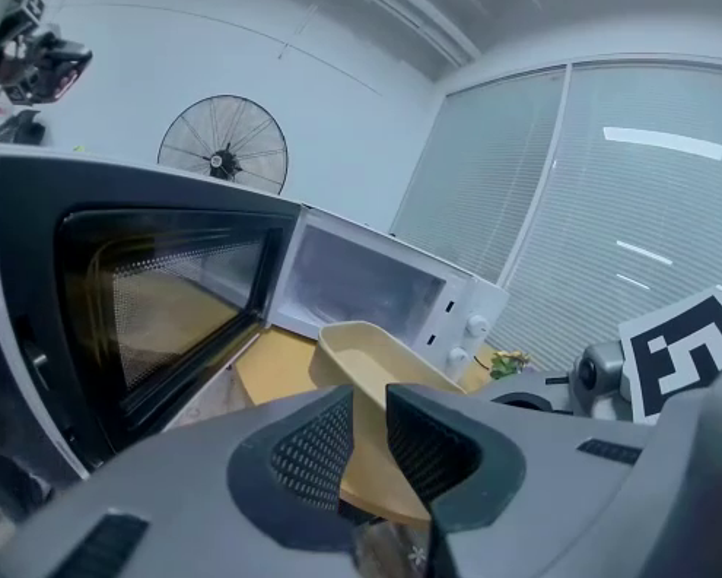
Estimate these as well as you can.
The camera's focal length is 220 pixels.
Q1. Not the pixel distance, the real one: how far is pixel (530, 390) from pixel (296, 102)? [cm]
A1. The distance is about 197.1 cm.

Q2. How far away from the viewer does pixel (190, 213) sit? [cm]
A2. The camera is 13.3 cm from pixel (190, 213).

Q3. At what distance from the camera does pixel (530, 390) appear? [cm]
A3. 11.8 cm.

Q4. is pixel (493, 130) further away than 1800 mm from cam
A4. nope

